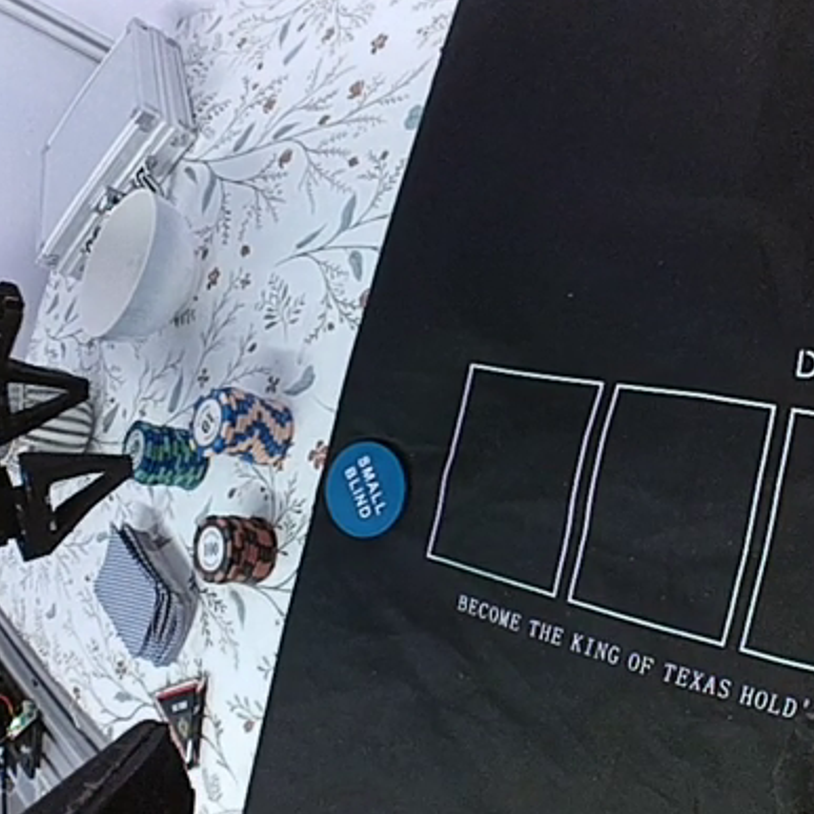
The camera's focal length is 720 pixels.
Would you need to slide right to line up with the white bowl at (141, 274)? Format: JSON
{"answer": false}
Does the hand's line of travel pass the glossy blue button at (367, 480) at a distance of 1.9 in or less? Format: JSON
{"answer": false}
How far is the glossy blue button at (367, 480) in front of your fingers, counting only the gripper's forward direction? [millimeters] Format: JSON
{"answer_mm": 246}
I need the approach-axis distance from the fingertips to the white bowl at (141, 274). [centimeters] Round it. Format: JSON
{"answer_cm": 38}
